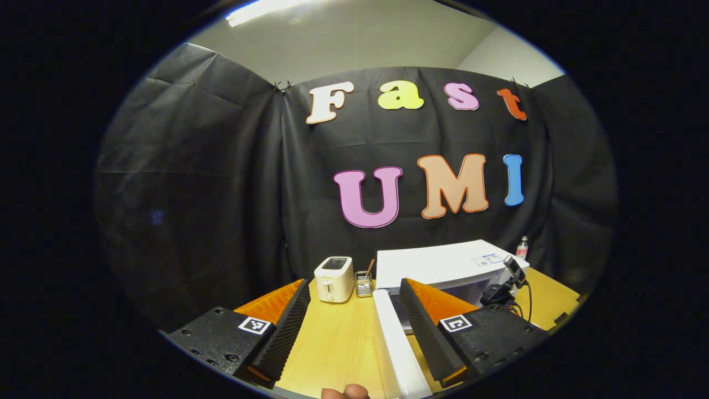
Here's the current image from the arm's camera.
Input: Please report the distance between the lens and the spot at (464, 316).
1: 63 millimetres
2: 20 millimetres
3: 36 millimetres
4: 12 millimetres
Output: 1: 63 millimetres
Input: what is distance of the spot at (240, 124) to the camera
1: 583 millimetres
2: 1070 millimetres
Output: 1: 583 millimetres
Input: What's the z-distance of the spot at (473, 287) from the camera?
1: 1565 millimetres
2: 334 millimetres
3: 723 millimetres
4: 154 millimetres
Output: 2: 334 millimetres
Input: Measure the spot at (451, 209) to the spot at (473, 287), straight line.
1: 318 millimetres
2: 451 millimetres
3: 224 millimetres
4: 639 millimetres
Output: 2: 451 millimetres
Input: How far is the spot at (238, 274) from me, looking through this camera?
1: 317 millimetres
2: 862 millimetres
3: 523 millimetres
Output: 3: 523 millimetres
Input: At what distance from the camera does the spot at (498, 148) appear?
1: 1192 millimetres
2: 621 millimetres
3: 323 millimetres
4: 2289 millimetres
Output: 2: 621 millimetres
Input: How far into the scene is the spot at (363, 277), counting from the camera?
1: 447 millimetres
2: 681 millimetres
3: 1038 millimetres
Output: 2: 681 millimetres
